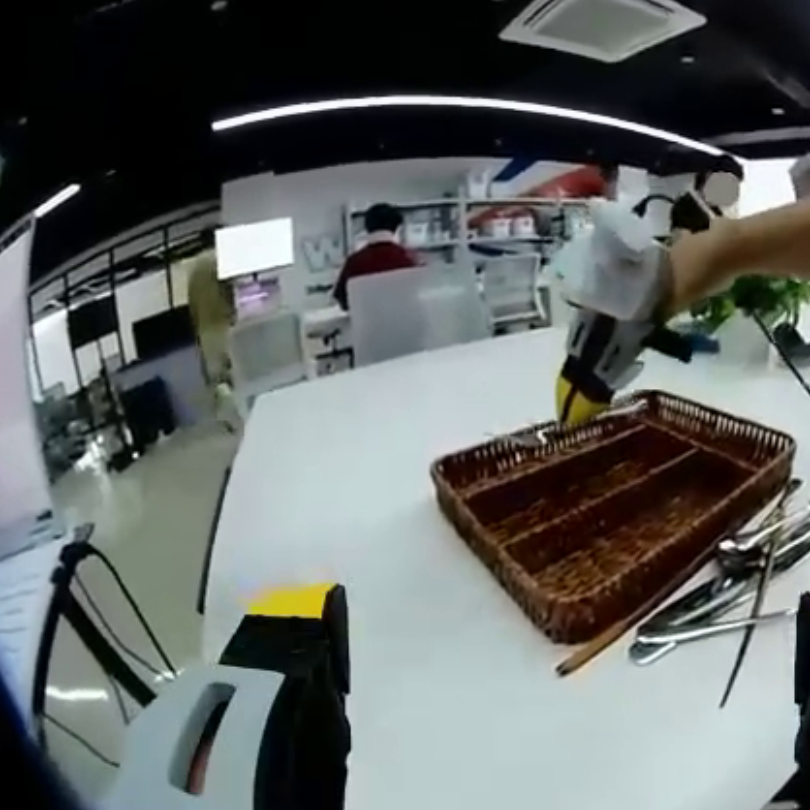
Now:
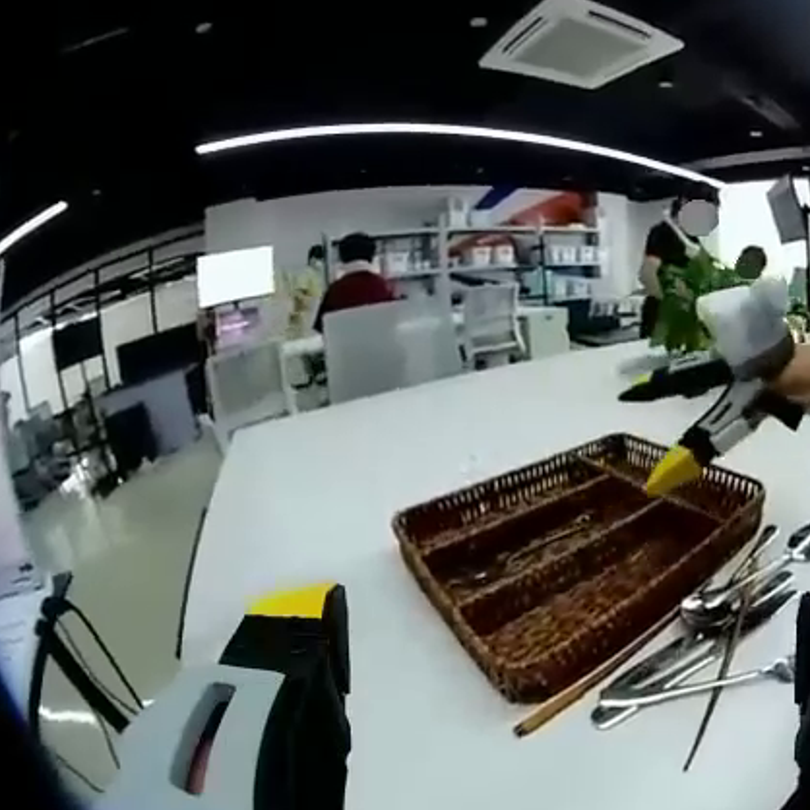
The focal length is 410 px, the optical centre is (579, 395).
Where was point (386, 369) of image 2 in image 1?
[410, 334]
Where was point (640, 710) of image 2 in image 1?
[677, 646]
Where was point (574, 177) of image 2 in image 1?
[596, 150]
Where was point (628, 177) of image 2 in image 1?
[650, 151]
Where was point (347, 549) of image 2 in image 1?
[383, 499]
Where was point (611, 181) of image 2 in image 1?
[633, 155]
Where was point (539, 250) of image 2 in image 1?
[560, 222]
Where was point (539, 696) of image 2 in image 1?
[583, 634]
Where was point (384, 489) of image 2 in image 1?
[418, 440]
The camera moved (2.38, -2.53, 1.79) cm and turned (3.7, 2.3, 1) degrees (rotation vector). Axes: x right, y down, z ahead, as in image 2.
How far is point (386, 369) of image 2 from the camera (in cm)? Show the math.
Match in image 1: (410, 334)
Lens distortion: too large to triangulate
Depth ≈ 116.9 cm
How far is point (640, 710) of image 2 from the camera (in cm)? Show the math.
Match in image 1: (677, 646)
Lens distortion: too large to triangulate
Depth ≈ 22.8 cm
